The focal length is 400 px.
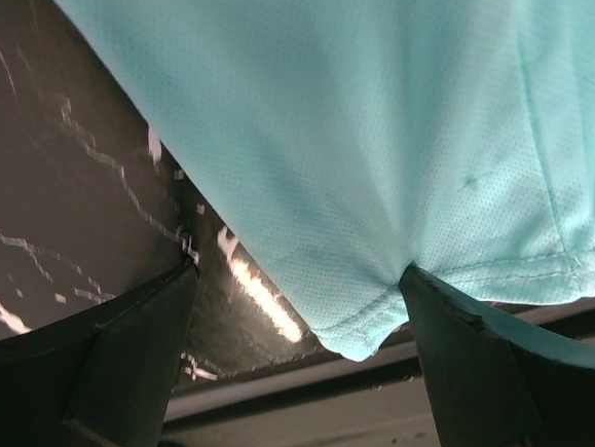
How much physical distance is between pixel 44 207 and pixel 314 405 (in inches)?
6.61

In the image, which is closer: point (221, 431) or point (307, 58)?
point (307, 58)

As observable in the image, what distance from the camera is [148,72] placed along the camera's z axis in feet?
0.320

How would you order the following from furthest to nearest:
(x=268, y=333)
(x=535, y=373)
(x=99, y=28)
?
(x=268, y=333) → (x=99, y=28) → (x=535, y=373)

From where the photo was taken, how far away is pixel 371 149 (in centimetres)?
11.4

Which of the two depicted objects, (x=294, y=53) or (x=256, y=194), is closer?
(x=294, y=53)

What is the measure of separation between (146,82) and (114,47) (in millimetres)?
10

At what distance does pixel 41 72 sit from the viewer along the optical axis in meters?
0.101

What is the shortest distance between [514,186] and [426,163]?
0.030m

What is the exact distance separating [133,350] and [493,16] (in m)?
0.117

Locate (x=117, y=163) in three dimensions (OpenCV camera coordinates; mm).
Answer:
(-54, -18, 119)

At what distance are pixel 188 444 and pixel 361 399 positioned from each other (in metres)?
0.120

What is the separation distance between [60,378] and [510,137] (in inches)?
4.83

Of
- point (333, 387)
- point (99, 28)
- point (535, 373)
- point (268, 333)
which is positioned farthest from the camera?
point (333, 387)

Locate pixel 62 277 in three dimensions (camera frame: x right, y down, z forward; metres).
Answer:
(-0.090, 0.021, 0.152)

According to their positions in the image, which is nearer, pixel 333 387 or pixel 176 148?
pixel 176 148

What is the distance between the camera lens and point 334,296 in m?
0.143

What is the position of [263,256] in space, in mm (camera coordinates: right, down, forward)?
(-11, 11, 133)

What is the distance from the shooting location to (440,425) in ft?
0.358

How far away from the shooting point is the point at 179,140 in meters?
0.108

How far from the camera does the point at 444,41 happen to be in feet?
0.315

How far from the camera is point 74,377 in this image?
73 mm

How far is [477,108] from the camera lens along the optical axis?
10.8 cm
